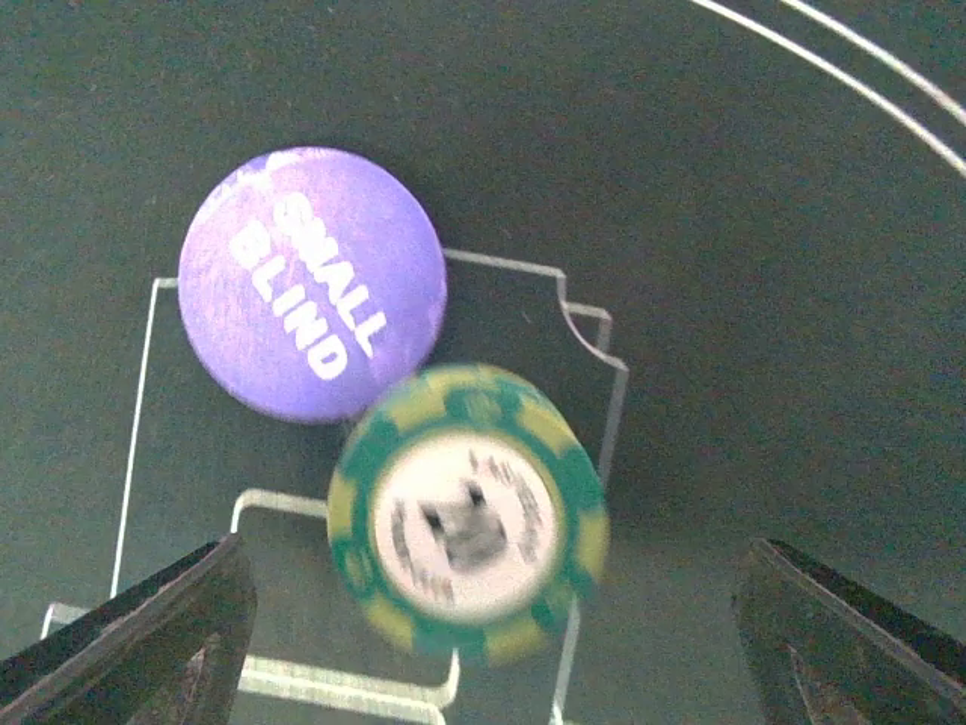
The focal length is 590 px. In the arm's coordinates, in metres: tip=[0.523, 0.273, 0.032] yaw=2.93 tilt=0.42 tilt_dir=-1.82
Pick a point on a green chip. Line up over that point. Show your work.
Green chip: pixel (471, 529)
Going straight down, the gripper lands at: (493, 570)
Gap right in the picture ≈ -0.003 m
Gap up in the picture ≈ 0.011 m
Picture right, in the arm's axes = (cos(yaw), sin(yaw)) = (cos(2.93), sin(2.93)) = (-0.978, 0.210)
Picture up, in the arm's axes = (-sin(yaw), cos(yaw)) = (-0.210, -0.978)
Move = gap right × picture right + gap up × picture up = -0.003 × (-0.978, 0.210) + 0.011 × (-0.210, -0.978) = (0.001, -0.011) m
New position = tip + move = (0.523, 0.273) + (0.001, -0.011) = (0.524, 0.262) m
Length of the move = √(0.001² + (-0.011)²) = 0.011 m
Lined up already (within 0.02 m)? 0.011 < 0.02, so yes
